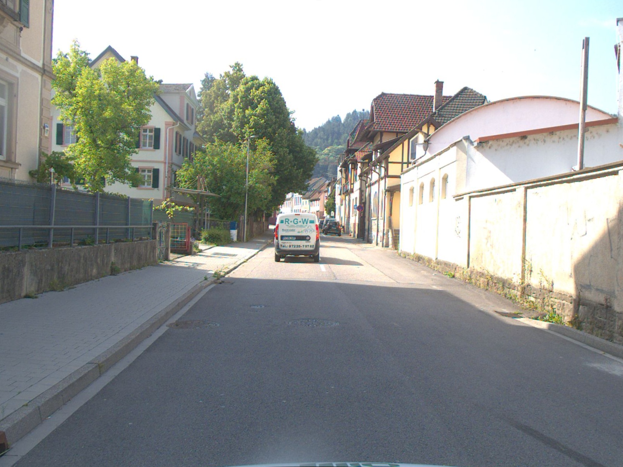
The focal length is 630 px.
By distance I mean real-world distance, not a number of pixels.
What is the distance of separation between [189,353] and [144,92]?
39072 millimetres

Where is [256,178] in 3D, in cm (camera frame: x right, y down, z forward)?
(-353, -336, 4032)

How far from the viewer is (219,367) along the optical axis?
6.82 metres

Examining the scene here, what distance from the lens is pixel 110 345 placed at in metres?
7.33

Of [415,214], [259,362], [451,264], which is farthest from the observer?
[415,214]

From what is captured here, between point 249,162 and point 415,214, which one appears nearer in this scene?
point 415,214

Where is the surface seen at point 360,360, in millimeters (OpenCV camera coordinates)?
(563, 1404, 7259)

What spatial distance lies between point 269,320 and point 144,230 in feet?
30.6

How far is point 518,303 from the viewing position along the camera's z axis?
13.1 metres

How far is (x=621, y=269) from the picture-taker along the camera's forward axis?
9205 millimetres

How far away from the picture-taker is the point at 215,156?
132ft

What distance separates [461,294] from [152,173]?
42033 millimetres

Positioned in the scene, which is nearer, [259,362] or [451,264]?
[259,362]

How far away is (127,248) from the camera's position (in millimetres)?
15913

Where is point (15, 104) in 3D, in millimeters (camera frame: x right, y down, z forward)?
(-8002, -3323, 17023)

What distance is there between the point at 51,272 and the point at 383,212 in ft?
111

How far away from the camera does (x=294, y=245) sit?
23.7 metres

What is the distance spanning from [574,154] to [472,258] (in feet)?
13.8

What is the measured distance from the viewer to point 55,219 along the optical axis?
11.7 metres

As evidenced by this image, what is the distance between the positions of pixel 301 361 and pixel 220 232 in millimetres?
27684

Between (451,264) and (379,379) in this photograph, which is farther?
(451,264)

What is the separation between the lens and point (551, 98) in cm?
2956

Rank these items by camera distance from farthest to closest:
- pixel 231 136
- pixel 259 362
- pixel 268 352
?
pixel 231 136 > pixel 268 352 > pixel 259 362
